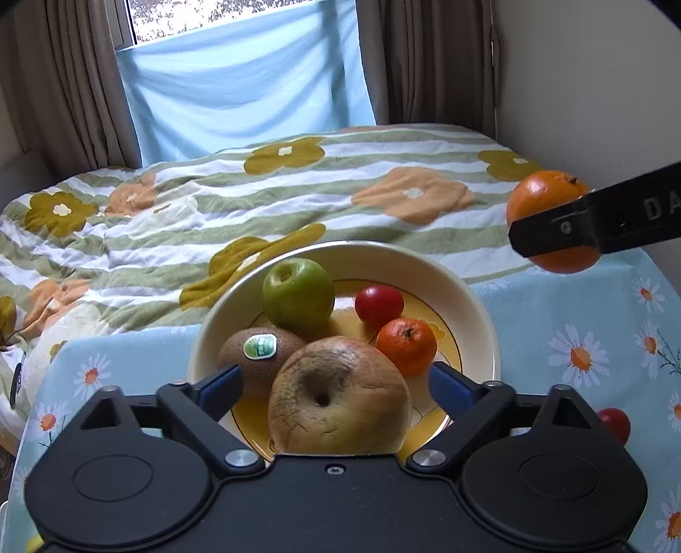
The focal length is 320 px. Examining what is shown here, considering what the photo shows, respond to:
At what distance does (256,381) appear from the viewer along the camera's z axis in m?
0.180

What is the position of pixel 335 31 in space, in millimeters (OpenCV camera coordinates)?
(1, -1137, 1015)

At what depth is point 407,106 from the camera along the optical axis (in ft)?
3.852

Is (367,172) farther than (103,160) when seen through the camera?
No

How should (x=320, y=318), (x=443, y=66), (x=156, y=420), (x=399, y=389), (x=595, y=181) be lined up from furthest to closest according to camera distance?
(x=443, y=66)
(x=595, y=181)
(x=320, y=318)
(x=399, y=389)
(x=156, y=420)

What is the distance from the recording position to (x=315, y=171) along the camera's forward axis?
2.759ft

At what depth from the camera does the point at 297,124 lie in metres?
1.294

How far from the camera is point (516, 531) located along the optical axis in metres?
0.036

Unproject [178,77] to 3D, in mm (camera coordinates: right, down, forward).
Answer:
(-701, -975, 1044)

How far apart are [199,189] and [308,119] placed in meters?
0.713

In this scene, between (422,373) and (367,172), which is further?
(367,172)

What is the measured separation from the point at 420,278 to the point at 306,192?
60.8 cm

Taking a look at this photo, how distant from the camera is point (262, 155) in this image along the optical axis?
37.56 inches

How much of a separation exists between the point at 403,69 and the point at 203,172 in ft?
2.941

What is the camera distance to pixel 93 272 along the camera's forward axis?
0.691 metres

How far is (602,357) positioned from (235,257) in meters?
0.622

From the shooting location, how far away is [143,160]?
1.283 m
